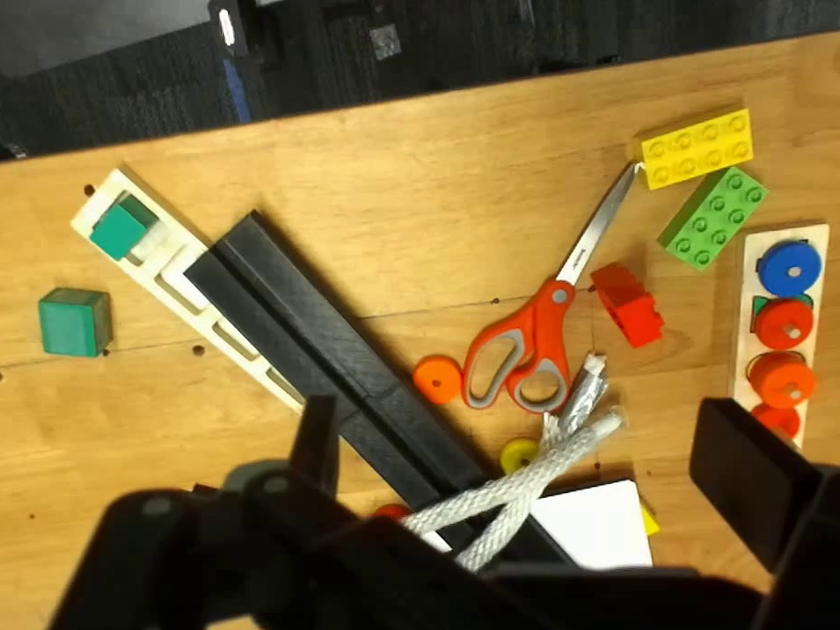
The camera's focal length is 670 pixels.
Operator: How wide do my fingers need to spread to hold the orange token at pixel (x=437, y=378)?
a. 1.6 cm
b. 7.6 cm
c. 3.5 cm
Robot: c.
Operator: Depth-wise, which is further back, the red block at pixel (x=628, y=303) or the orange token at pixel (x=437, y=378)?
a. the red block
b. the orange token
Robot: b.
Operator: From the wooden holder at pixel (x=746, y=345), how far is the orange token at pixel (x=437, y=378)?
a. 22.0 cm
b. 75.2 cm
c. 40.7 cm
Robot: a.
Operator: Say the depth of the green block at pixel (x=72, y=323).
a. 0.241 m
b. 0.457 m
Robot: b.
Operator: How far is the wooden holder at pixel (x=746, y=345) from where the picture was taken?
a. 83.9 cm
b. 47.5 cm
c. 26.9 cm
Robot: b.
